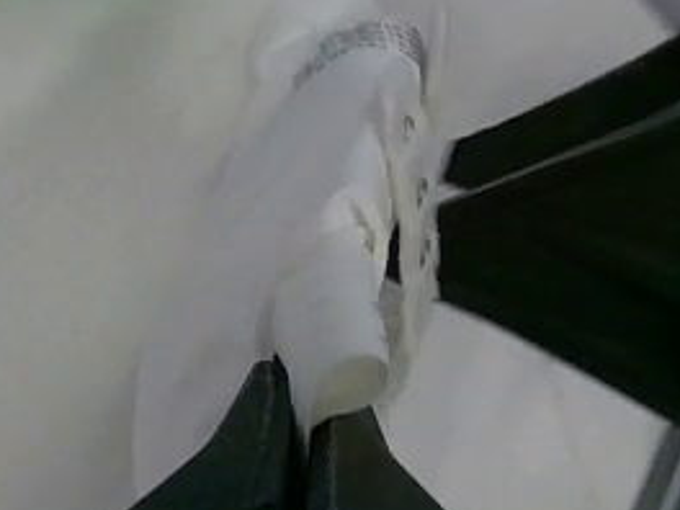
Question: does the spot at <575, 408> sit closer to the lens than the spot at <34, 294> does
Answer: no

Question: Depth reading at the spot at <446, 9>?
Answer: ~0.470 meters

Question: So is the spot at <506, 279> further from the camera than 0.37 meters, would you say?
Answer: no

